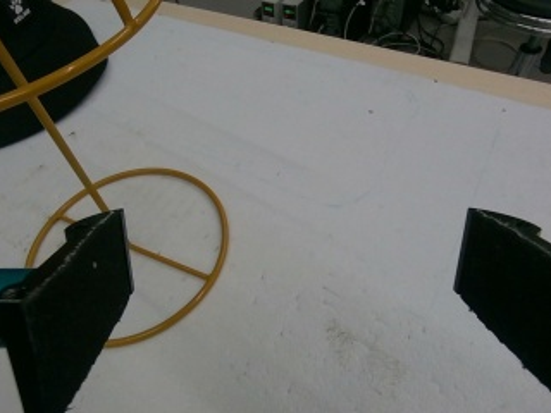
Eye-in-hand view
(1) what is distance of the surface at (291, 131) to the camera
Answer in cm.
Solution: Close to 35.6 cm.
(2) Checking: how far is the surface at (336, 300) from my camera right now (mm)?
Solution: Around 249 mm.
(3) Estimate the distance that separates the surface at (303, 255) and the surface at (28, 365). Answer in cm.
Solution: I'd say 22.3 cm.
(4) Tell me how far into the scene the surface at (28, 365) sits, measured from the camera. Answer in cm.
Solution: Close to 5.7 cm.
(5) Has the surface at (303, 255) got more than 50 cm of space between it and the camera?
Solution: no
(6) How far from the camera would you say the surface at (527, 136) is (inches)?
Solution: Roughly 13.1 in.
